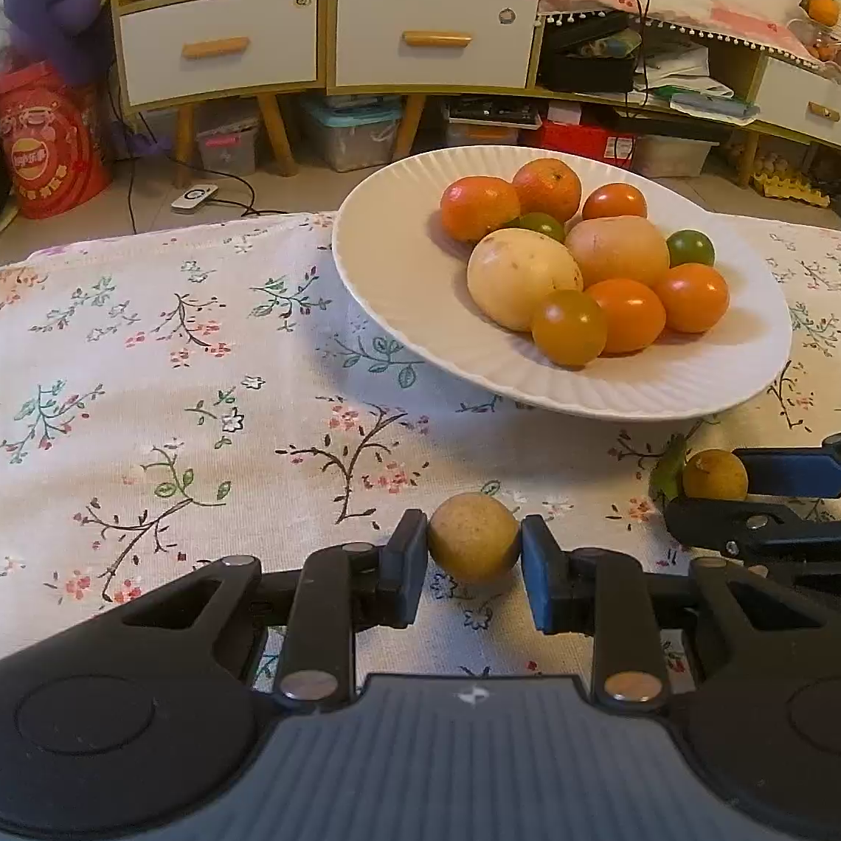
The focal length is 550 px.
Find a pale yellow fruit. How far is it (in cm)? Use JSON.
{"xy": [474, 541], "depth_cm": 14.1}
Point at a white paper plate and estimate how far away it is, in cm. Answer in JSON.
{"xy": [400, 265], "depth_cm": 23.1}
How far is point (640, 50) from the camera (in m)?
0.918
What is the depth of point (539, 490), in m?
0.196
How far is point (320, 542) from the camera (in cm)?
17.2
